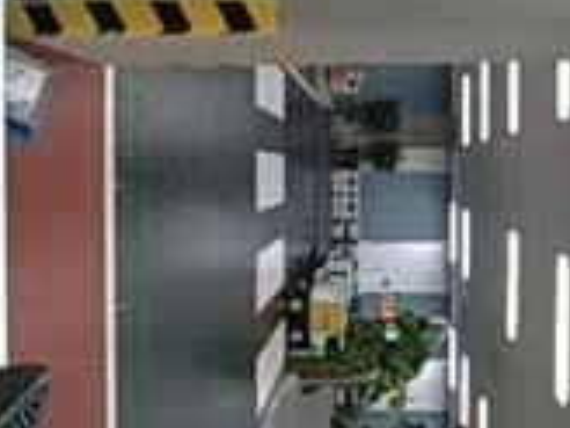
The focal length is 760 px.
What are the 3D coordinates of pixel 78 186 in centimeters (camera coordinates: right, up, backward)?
(-74.6, 10.4, -281.1)

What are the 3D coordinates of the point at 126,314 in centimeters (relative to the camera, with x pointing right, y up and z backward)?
(-68.1, -43.8, -337.7)

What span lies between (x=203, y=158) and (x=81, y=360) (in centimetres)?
214.7

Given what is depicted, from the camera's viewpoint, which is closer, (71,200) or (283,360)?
(71,200)

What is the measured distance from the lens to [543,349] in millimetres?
7059

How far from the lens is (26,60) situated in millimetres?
2090

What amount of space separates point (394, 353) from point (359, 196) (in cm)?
356.4

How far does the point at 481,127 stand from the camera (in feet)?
33.070

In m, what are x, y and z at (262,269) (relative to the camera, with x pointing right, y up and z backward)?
(-0.197, -0.528, -7.313)

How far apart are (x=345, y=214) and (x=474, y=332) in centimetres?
303.6

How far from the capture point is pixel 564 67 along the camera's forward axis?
20.225 ft

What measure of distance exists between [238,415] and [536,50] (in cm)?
435.7

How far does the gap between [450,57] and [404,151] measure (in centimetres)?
988.8

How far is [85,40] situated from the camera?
8.034ft

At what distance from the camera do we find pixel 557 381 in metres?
6.456

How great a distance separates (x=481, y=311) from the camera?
10.040 meters

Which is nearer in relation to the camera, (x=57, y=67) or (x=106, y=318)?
(x=57, y=67)

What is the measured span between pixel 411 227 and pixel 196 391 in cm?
781.3

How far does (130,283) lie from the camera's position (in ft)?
11.297

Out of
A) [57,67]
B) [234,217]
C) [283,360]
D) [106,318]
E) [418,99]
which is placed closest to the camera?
[57,67]

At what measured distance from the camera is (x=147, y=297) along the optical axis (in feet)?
12.079

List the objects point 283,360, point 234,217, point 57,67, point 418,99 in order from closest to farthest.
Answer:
point 57,67, point 234,217, point 283,360, point 418,99
